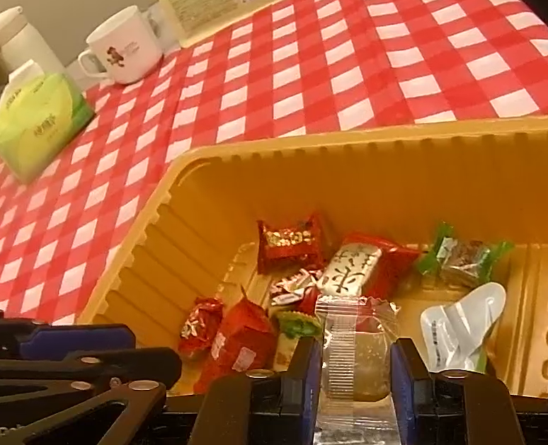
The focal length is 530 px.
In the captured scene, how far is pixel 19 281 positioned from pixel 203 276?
0.264 m

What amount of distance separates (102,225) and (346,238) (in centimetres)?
25.9

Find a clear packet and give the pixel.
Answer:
[357,351]

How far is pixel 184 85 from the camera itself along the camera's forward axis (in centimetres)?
59.0

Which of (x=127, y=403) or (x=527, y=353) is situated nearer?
(x=127, y=403)

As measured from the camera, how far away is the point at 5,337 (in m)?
0.211

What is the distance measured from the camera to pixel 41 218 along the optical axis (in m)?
0.559

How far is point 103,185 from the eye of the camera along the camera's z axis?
528 mm

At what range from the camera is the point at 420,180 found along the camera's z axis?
0.867 ft

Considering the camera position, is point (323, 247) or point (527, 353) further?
point (323, 247)

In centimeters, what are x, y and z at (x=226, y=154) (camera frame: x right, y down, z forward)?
(-2.9, -4.2, 32.4)

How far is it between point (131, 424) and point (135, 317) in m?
0.230

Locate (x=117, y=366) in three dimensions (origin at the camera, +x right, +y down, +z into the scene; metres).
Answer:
(-0.062, 0.055, 0.195)

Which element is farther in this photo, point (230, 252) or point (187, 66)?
point (187, 66)

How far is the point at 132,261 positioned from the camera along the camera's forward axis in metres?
0.306

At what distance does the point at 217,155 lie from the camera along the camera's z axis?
1.078 ft

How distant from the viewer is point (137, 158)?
0.527 metres

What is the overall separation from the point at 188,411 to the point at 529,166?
0.667ft
